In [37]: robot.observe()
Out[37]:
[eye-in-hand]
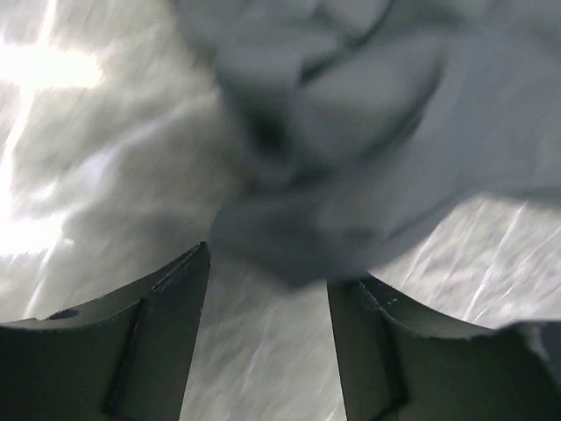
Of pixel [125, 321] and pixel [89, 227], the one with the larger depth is pixel [89, 227].
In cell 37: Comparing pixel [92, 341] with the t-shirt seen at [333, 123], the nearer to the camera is pixel [92, 341].
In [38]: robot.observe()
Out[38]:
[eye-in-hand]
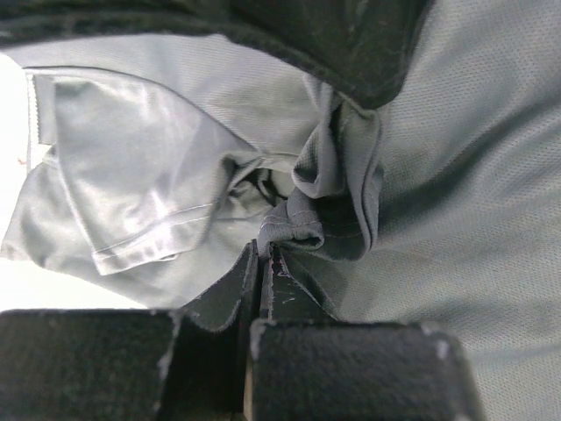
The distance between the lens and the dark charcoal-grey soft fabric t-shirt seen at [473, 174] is 5 inches.
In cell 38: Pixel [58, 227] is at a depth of 11 inches.
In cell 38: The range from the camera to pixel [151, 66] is 8 inches.
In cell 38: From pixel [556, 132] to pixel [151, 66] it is 8 inches.
